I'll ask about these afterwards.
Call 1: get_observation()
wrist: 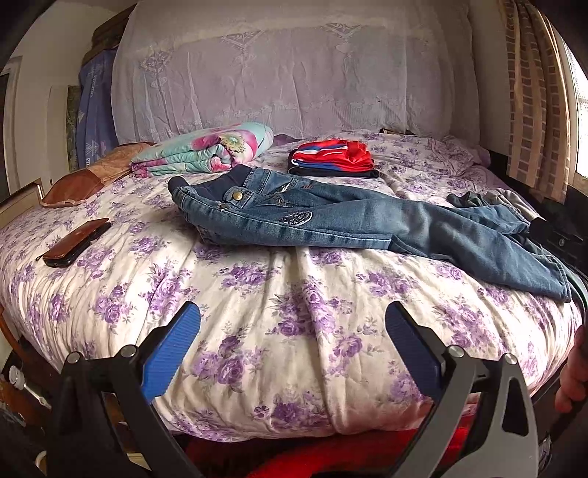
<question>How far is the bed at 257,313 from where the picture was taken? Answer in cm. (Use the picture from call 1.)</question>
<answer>Around 18.3 centimeters.</answer>
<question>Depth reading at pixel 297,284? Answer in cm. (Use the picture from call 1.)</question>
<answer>Around 21.6 centimeters.</answer>
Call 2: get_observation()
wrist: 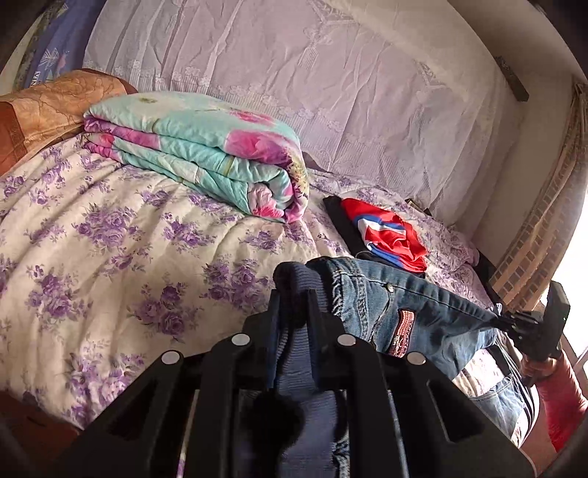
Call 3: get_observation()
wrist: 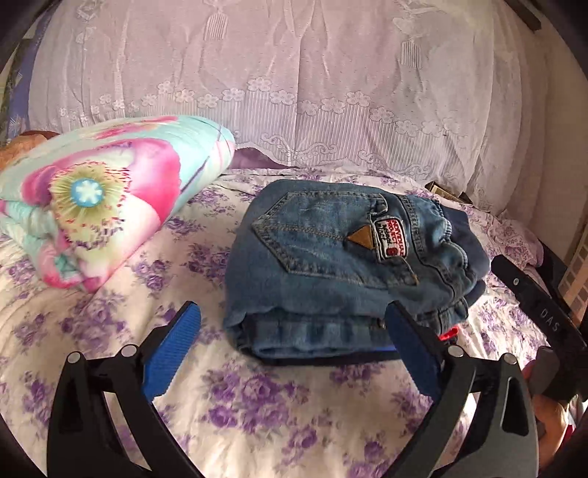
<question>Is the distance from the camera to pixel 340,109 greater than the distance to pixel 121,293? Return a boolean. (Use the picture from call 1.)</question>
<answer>True</answer>
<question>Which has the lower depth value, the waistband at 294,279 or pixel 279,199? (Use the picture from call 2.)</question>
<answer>The waistband at 294,279.</answer>
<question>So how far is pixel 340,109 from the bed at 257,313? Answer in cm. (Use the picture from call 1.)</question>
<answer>Around 90.8 centimeters.</answer>
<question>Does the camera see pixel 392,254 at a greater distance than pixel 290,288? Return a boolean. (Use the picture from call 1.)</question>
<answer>True</answer>
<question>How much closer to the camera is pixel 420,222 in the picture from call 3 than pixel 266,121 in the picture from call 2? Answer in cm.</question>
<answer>30.2 centimeters.</answer>
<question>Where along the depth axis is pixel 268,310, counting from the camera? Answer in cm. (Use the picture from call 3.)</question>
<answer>Around 12.9 centimeters.</answer>
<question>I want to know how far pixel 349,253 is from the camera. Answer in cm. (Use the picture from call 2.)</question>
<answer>Around 42.7 centimeters.</answer>
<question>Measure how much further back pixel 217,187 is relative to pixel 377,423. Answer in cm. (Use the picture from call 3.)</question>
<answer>Around 27.1 centimeters.</answer>
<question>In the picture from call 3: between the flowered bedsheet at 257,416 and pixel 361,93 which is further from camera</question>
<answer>Pixel 361,93.</answer>
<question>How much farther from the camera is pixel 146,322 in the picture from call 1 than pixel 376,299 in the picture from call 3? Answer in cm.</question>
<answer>3.7 centimeters.</answer>
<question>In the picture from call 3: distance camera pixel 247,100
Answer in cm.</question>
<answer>Around 42.1 centimeters.</answer>
